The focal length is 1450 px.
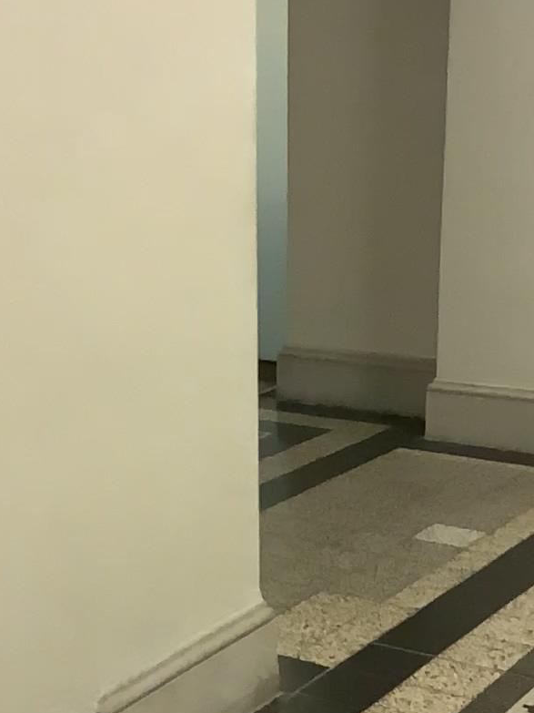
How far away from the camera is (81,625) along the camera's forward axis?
3.00 m

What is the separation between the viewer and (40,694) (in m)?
2.89

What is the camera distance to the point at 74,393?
2.91 meters

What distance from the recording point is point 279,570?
14.6 feet

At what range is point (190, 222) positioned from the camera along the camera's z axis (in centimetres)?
323

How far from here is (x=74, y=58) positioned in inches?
111

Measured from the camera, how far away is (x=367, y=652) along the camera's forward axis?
12.6ft

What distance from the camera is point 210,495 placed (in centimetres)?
342
